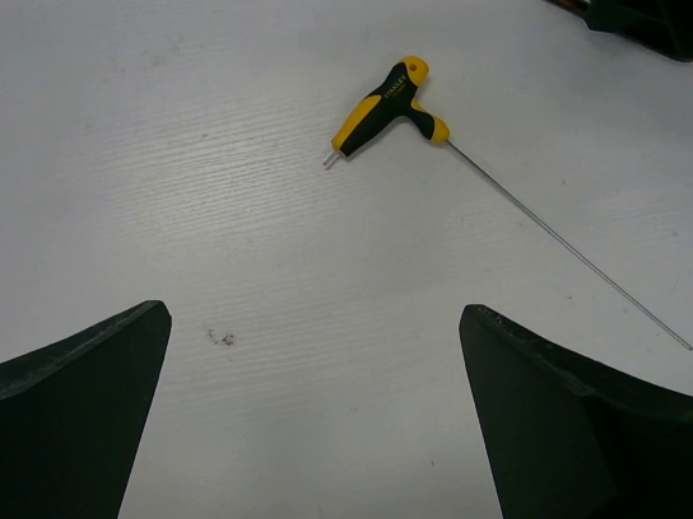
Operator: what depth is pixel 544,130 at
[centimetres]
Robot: 32.0 centimetres
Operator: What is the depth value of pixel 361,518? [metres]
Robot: 0.292 metres
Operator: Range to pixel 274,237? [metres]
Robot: 0.308 metres
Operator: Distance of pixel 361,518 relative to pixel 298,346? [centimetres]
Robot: 10.7 centimetres
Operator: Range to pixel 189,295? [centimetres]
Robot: 30.2 centimetres
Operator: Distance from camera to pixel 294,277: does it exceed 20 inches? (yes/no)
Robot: No
